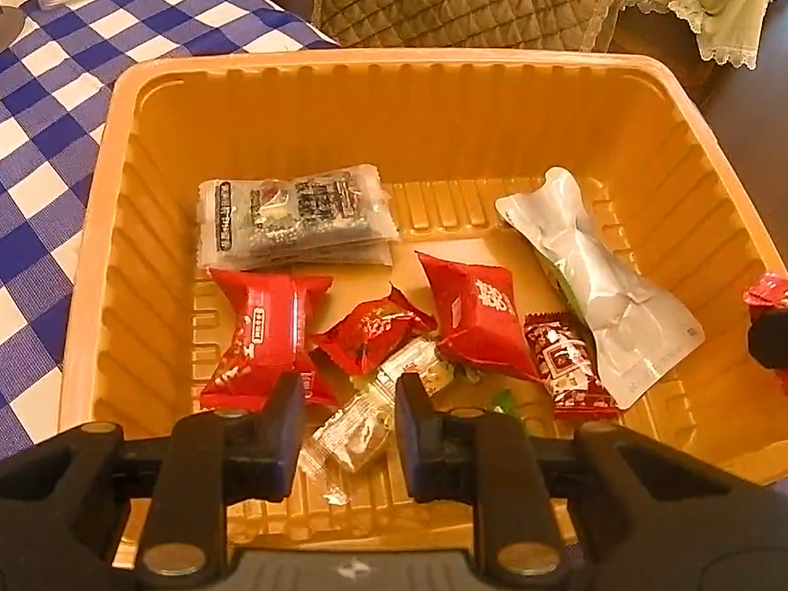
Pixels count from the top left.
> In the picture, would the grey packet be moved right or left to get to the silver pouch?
Right.
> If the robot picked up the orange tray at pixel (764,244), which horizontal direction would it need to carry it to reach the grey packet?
Left.
